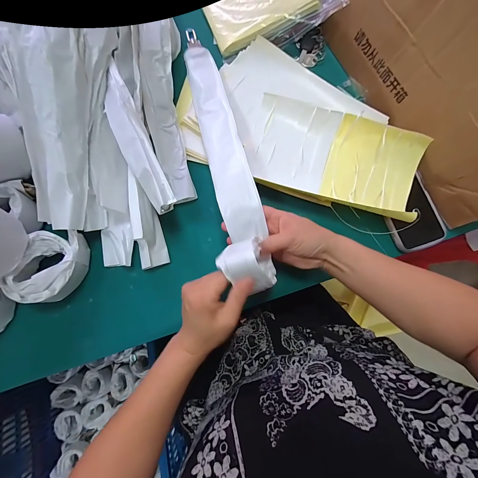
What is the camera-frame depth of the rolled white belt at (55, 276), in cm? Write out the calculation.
Edges: (0, 279), (83, 279)
Real size parallel to the image plane ≈ 11.7 cm
Apparent size = 83 - 0 = 83 px
Focal length ≈ 250 px
Distance = focal length × real size / apparent size = 250 × 11.7 / 83 = 35.2 cm
